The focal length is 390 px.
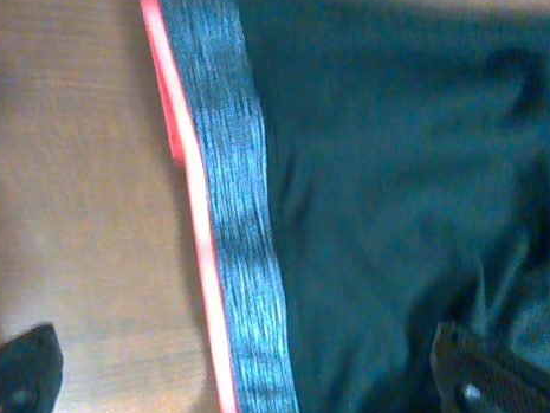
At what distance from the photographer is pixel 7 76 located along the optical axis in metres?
0.189

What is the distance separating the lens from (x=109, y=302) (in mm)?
210

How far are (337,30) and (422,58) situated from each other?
2.35 inches

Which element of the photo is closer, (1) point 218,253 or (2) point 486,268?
(1) point 218,253

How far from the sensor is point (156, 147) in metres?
0.211

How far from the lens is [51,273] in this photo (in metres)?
0.201

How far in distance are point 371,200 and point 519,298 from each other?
0.446ft

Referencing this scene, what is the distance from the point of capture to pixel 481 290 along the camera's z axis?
0.273m

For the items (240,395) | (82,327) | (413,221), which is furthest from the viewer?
(413,221)

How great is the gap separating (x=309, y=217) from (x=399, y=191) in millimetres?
63

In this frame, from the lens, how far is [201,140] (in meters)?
0.212

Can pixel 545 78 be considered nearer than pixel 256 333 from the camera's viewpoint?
No

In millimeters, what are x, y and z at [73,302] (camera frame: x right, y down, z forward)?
(-111, 53, 205)

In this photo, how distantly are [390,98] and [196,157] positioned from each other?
0.128 m

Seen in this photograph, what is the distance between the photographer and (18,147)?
0.630 ft

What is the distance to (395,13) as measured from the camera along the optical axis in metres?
0.243

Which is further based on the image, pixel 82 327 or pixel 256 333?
pixel 256 333

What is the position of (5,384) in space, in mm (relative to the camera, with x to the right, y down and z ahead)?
(-52, 35, 71)

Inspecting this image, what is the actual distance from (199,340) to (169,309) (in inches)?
1.02

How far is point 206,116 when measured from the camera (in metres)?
0.213

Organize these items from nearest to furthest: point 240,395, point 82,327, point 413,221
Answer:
1. point 82,327
2. point 240,395
3. point 413,221

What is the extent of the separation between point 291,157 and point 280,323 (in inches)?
3.98

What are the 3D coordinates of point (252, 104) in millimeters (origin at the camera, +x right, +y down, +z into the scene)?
(-13, -59, 222)
